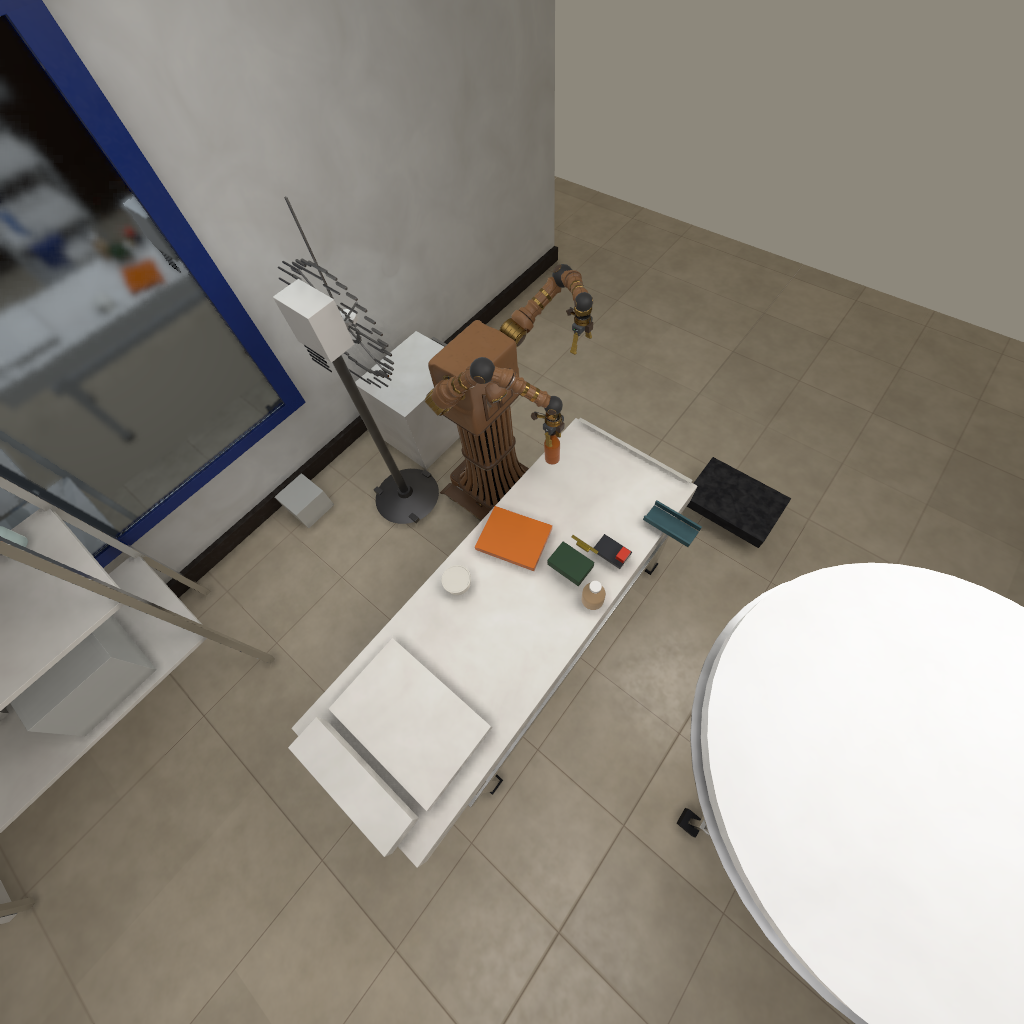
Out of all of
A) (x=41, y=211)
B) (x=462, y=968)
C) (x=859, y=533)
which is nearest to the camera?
(x=41, y=211)

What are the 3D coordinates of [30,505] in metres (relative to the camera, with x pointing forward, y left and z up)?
(2.058, 2.027, 0.027)

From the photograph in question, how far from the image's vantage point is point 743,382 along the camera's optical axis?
3458 mm

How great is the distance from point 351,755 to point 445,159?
10.239 ft

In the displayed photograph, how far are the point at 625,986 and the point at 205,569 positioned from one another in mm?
3021

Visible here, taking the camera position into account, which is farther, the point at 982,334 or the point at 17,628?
the point at 982,334

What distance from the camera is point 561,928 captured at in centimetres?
210.2

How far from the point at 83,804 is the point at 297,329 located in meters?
2.616

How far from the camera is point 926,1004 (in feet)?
1.983

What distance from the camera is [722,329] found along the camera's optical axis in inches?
146.39

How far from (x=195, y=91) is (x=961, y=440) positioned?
4379 mm

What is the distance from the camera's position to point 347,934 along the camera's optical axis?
2146 mm

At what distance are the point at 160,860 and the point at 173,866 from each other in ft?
0.251

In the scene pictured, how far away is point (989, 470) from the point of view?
299.1 centimetres

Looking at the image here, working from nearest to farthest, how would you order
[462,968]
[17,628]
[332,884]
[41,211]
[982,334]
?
[41,211] → [17,628] → [462,968] → [332,884] → [982,334]

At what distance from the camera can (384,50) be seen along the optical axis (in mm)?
2265

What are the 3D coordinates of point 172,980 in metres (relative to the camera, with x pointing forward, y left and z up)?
(2.114, 1.469, -2.027)

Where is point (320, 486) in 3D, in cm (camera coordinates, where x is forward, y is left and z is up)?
(329.7, 129.2, 17.2)

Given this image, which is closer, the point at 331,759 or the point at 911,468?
the point at 331,759

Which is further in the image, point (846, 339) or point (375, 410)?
point (846, 339)

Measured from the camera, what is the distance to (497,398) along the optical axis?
213.7 centimetres

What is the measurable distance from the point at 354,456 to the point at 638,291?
8.603 feet

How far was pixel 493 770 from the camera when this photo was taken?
189.4 centimetres
